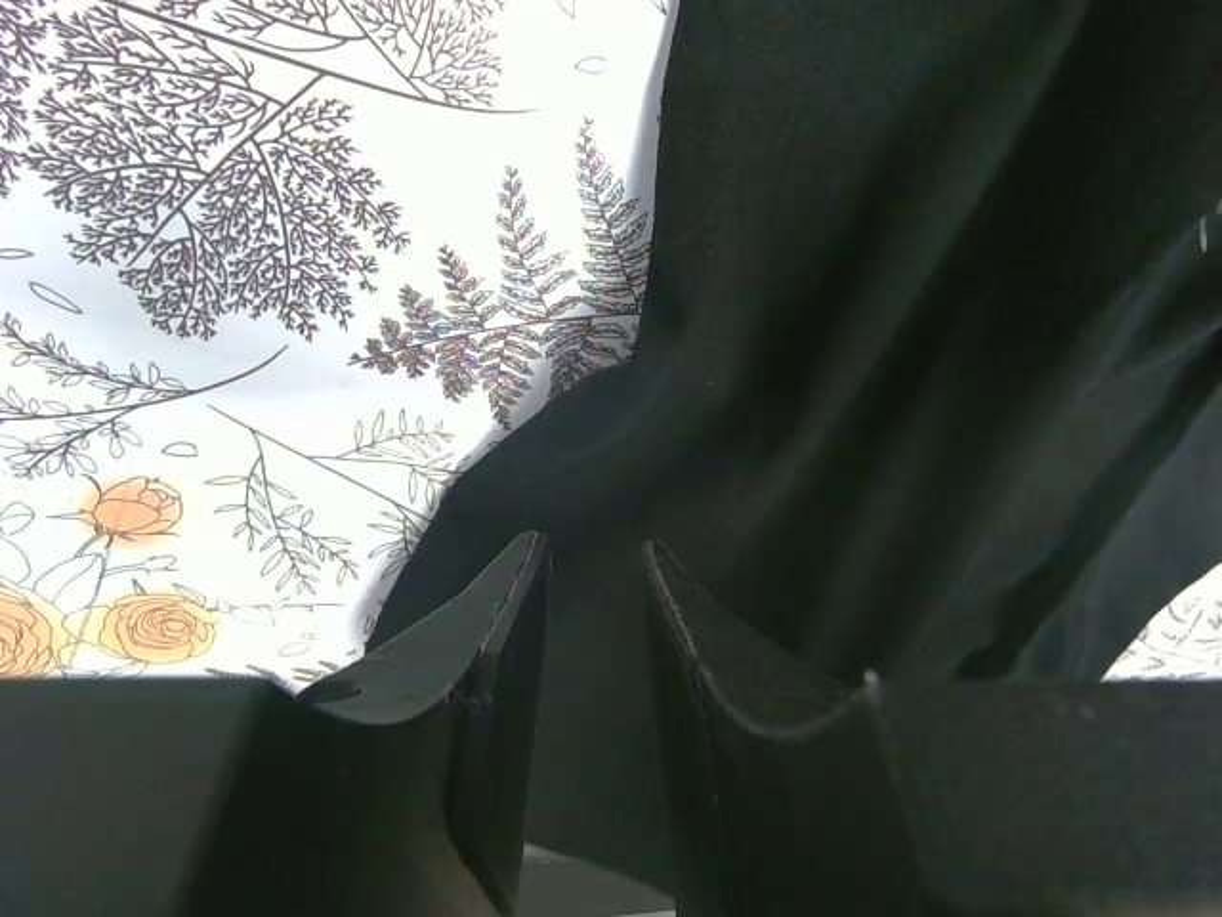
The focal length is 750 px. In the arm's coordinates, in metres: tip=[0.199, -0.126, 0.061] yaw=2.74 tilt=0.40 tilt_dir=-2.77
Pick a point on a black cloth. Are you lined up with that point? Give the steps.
Black cloth: at (913, 411)
Spot straight below the gripper: (538, 438)
Offset right in the picture ≈ 0.108 m
Offset up in the picture ≈ -0.009 m (measured parallel to the ground, though from here the point appears above the landing spot)
Picture right, in the arm's axes = (cos(yaw), sin(yaw)) = (cos(2.74), sin(2.74)) = (-0.920, 0.391)
Picture up, in the arm's axes = (-sin(yaw), cos(yaw)) = (-0.391, -0.920)
Move = offset right × picture right + offset up × picture up = 0.108 × (-0.920, 0.391) + (-0.009) × (-0.391, -0.920) = (-0.096, 0.051) m
New position = tip + move = (0.199, -0.126) + (-0.096, 0.051) = (0.103, -0.075) m
Length of the move = √((-0.096)² + 0.051²) = 0.109 m
Lined up (within 0.02 m)? 0.109 ≥ 0.02, so no
